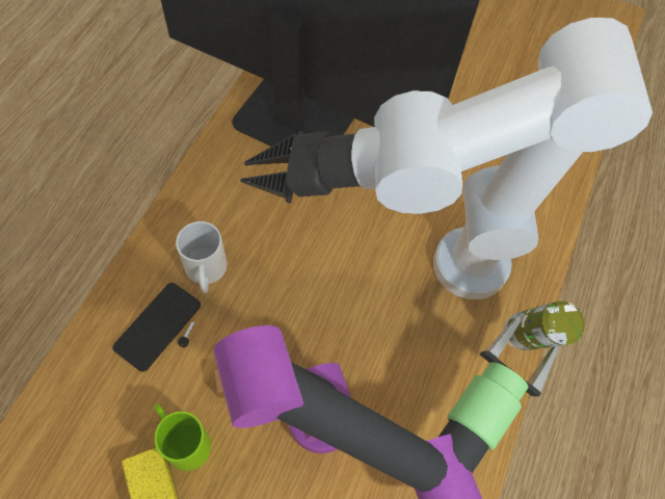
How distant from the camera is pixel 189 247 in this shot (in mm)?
1107

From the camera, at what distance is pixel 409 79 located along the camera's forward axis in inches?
40.66

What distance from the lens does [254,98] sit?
1300mm

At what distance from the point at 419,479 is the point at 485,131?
1.450 ft

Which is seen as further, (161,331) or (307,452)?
(161,331)

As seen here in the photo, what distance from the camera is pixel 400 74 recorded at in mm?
1033

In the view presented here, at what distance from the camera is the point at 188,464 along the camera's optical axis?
2.969 ft

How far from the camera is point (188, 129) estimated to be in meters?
2.137

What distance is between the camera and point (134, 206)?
1.979 meters

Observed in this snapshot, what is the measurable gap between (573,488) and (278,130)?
1204 millimetres

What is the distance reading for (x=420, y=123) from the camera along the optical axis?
28.53 inches

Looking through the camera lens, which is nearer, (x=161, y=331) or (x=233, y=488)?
(x=233, y=488)

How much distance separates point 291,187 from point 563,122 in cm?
33.9

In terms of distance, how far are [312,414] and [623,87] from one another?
0.485m

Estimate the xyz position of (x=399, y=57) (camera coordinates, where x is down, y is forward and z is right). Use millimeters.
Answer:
(-312, 1005, 108)

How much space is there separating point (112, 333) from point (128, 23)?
1.726 m

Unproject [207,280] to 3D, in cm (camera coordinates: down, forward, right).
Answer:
(5.5, 107.9, -22.3)

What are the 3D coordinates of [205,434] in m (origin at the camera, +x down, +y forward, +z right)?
(0.277, 0.912, -0.192)

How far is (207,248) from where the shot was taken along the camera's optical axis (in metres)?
1.132

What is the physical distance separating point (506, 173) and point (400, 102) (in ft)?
0.691
